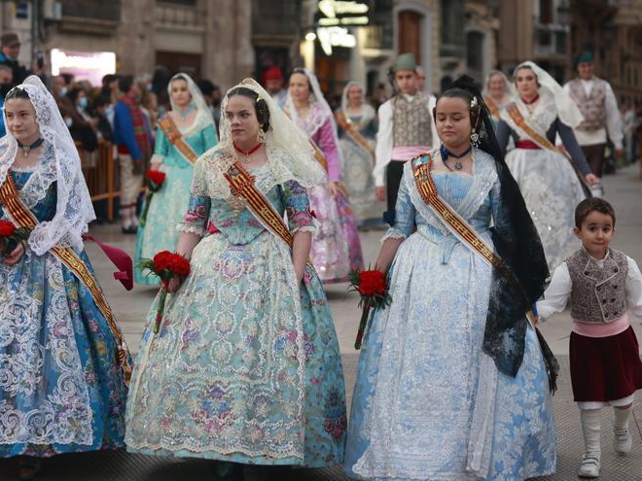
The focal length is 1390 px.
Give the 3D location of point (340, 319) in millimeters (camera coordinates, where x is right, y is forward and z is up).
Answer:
(139, 9666, -548)

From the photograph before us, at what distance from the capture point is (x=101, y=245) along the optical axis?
19.8 ft

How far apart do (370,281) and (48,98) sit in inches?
68.5

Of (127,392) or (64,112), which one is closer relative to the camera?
(127,392)

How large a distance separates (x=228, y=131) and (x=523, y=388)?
1.63m

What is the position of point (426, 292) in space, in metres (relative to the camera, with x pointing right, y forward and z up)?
(0.41, 5.38, -0.20)

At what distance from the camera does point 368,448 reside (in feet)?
17.4

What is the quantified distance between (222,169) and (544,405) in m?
1.63

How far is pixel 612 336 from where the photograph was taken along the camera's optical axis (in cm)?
581

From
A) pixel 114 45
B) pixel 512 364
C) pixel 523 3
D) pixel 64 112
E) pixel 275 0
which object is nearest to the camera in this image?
pixel 512 364

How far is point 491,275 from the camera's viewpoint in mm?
5418

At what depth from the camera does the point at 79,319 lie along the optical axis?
5829 mm

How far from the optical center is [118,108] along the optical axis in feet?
52.3

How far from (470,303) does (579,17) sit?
5311 centimetres

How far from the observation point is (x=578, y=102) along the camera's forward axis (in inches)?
566

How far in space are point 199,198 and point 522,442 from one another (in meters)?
1.69

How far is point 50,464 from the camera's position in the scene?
19.5ft

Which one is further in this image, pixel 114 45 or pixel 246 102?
pixel 114 45

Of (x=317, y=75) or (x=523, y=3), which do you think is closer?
(x=317, y=75)

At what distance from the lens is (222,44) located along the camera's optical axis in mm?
28932

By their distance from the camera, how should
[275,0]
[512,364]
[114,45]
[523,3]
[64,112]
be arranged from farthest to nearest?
[523,3], [275,0], [114,45], [64,112], [512,364]

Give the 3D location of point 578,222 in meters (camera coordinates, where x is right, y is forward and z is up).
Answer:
(1.08, 5.86, 0.08)

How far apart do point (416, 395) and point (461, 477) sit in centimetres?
35
